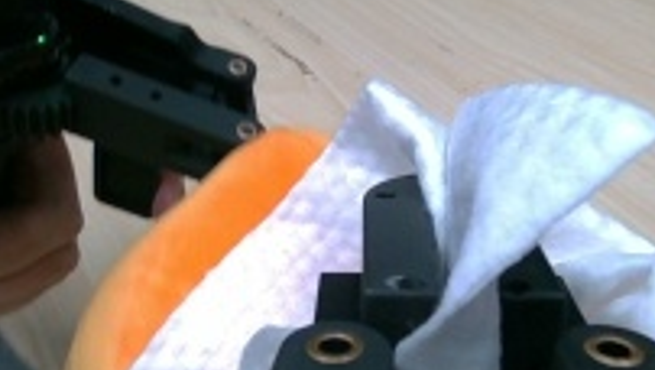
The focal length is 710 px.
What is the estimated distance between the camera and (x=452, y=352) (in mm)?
70

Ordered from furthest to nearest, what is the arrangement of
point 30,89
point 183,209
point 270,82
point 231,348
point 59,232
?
point 270,82, point 59,232, point 30,89, point 183,209, point 231,348

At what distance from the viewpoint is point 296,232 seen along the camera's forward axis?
114mm

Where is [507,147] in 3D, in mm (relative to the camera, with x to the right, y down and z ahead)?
(23, -5, 88)

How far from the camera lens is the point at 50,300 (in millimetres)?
290

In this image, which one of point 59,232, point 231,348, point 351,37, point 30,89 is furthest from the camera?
point 351,37

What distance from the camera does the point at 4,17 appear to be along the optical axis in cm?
15.8

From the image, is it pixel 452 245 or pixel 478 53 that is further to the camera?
pixel 478 53

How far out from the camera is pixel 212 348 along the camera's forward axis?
10.6cm

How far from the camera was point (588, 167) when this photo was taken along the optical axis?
0.261ft

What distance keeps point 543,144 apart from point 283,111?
0.304 metres

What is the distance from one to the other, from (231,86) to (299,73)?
0.234m

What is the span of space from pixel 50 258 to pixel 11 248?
15 mm

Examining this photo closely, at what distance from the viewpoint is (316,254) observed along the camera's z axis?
0.112 meters

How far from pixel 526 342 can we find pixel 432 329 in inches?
0.49

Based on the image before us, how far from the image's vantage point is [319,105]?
0.386 m

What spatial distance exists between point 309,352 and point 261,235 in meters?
0.049

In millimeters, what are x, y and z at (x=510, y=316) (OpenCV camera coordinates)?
(20, 14, 75)

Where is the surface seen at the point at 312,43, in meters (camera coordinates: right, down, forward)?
(-0.009, -0.088, 0.441)

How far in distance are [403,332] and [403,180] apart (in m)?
0.032

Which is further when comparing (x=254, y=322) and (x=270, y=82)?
(x=270, y=82)

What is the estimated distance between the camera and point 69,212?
0.204 metres

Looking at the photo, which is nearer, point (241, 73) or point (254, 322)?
point (254, 322)
